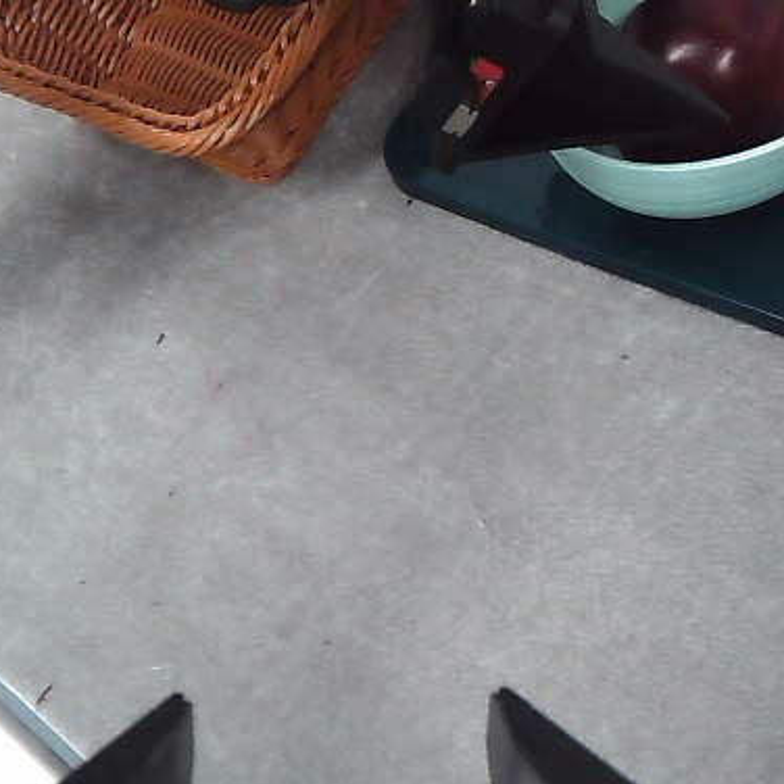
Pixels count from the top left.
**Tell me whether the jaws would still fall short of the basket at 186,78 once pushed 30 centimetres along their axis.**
yes

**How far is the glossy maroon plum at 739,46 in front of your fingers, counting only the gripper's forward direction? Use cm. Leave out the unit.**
21.0

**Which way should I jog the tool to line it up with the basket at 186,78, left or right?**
left

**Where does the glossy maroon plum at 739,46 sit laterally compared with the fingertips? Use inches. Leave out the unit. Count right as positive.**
+4.8

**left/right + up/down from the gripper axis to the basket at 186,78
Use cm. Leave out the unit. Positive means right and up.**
[-7.3, +9.6]

